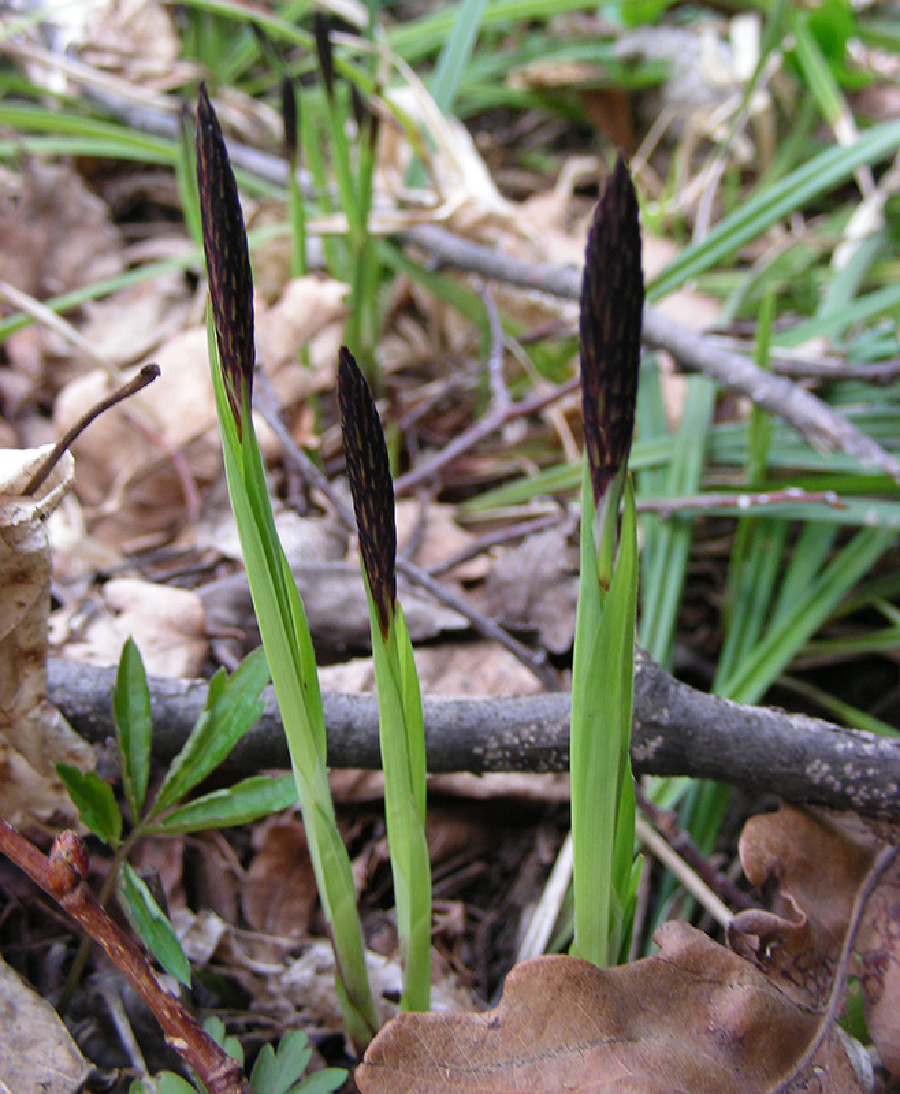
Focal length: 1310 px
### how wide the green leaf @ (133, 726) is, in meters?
0.003 meters

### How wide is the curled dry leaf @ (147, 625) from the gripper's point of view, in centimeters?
1.1 centimeters

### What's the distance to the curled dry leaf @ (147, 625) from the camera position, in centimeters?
16.2 centimeters

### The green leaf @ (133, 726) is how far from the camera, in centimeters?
11.9 centimeters

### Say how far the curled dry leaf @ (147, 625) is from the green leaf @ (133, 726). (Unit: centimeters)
4.4 centimeters

